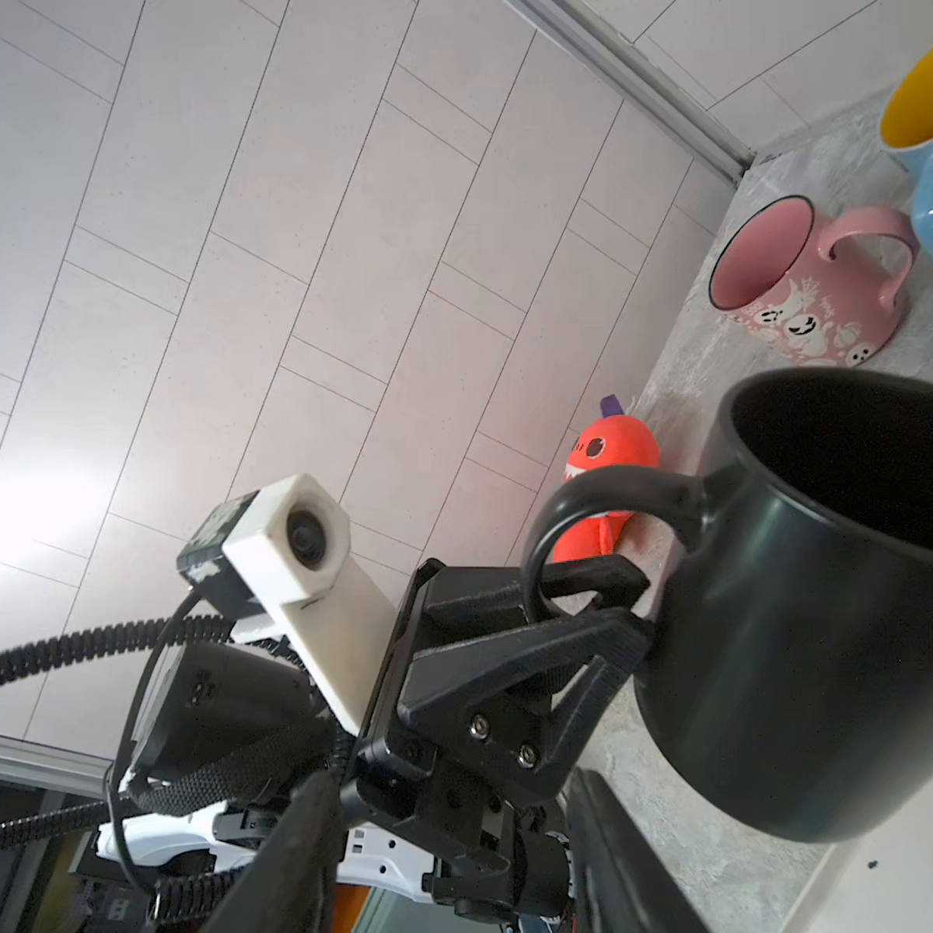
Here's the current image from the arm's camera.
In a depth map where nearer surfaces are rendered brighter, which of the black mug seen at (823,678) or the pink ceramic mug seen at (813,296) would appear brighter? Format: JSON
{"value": "the black mug"}
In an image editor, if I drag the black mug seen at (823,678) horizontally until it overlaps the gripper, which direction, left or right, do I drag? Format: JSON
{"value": "left"}
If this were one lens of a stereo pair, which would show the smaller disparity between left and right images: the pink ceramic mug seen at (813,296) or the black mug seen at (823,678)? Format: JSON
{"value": "the pink ceramic mug"}
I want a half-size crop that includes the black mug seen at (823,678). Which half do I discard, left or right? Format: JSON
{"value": "left"}
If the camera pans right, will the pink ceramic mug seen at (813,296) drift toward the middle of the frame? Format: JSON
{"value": "yes"}
